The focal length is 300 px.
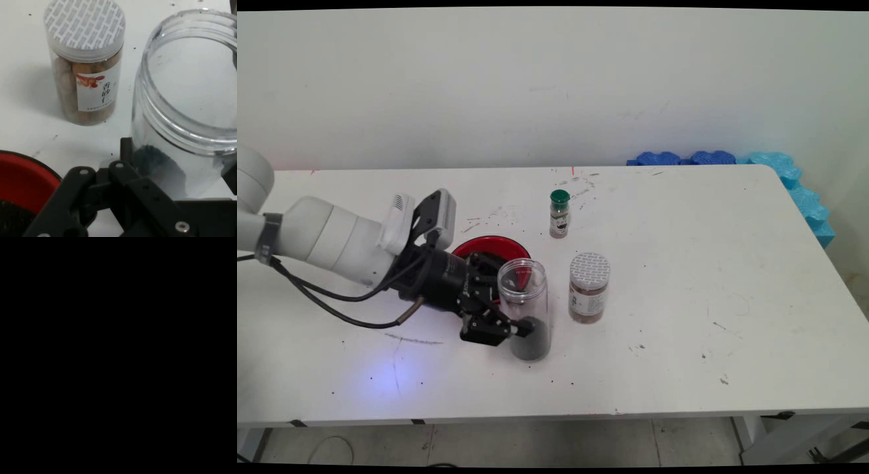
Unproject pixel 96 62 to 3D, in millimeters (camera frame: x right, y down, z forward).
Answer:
(-17, -44, 237)

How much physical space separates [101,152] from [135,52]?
0.480 feet

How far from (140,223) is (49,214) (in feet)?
0.107

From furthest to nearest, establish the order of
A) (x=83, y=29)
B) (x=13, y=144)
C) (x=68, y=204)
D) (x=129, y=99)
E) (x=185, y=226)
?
(x=129, y=99) > (x=13, y=144) > (x=83, y=29) > (x=68, y=204) > (x=185, y=226)

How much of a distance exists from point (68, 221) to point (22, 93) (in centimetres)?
26.1

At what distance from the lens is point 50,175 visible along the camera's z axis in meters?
0.232

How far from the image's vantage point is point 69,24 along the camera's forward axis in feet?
0.768

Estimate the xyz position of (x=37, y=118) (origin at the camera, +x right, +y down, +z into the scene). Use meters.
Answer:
(-0.087, 0.000, 0.325)

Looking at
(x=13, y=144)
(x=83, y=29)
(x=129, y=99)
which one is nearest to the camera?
(x=83, y=29)

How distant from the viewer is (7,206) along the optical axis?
26.4 cm

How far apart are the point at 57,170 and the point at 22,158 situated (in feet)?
0.218

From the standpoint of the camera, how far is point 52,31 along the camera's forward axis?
0.228 m

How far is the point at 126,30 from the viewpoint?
0.400 meters

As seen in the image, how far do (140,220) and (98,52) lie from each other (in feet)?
0.499

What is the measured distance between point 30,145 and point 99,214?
0.324 feet

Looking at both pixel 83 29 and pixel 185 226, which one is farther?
pixel 83 29

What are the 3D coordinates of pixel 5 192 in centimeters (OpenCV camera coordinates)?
(-9.6, 6.4, 26.1)

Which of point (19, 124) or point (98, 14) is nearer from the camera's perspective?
point (98, 14)

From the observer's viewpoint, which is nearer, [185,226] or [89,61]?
[185,226]

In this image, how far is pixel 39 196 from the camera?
24.9 cm

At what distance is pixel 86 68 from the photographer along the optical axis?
24.0 centimetres

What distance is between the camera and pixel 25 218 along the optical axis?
0.856ft

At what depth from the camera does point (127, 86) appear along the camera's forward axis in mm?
354
